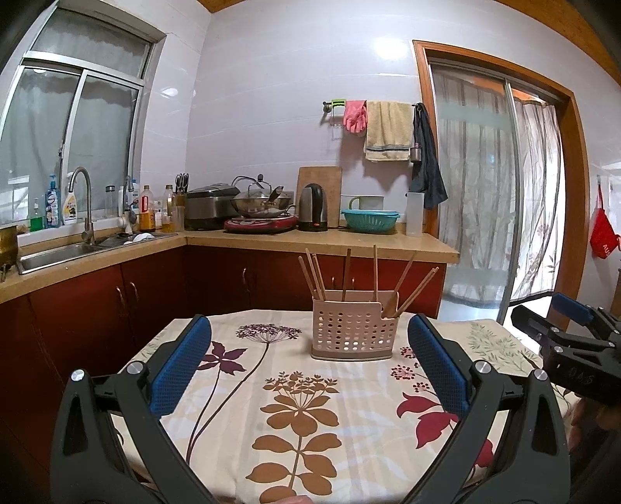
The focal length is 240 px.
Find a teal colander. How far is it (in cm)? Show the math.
Position in the image: (363, 221)
Edge pixels: (346, 220), (395, 222)
Size in pixels = √((395 − 346)² + (222 − 220)²) = 49 px
True size ≈ 23.6 cm
Depth = focal length × true size / size in pixels = 240 × 23.6 / 49 = 115.6 cm
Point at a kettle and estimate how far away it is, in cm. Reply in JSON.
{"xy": [313, 203], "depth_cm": 110.7}
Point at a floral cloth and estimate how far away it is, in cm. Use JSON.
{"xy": [268, 422], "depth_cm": 30.5}
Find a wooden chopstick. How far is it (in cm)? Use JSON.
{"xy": [313, 291], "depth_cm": 46.1}
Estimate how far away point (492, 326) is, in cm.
55.2
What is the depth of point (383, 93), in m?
1.160
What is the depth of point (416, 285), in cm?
78.7
